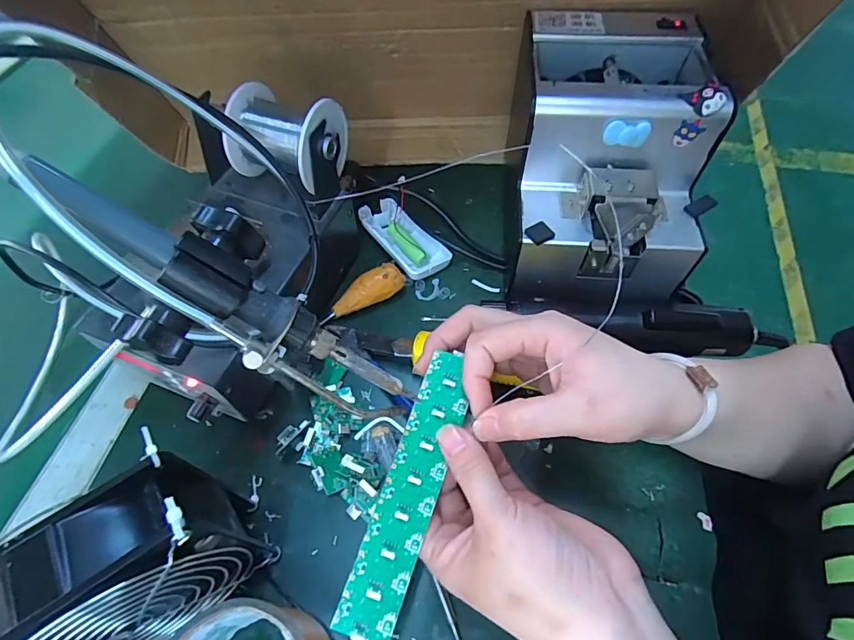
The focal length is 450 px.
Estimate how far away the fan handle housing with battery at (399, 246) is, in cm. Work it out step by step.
Endpoints: (365, 205), (434, 274)
Actual size ≈ 8.8 cm
Size in pixels = sqrt((434 - 365)^2 + (274 - 205)^2) = 98 px
Distance from the camera = focal length * actual size / size in pixels = 450 * 8.8 / 98 = 40.4 cm
